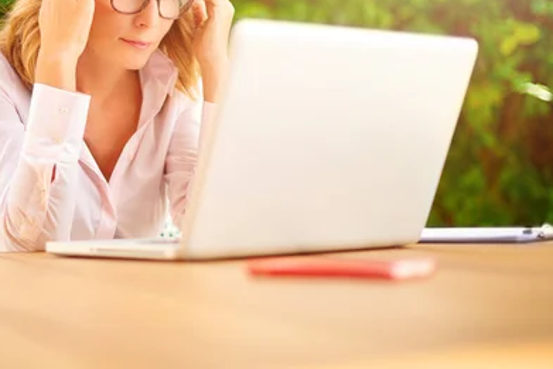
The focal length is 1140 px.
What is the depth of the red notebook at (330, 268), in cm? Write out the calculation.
Edges: (248, 269), (434, 269)
Actual span ~ 20.6 cm
Span in pixels = 434 - 248 = 186 px
Distance = focal length * actual span / span in pixels = 1140 * 20.6 / 186 = 126.3 cm
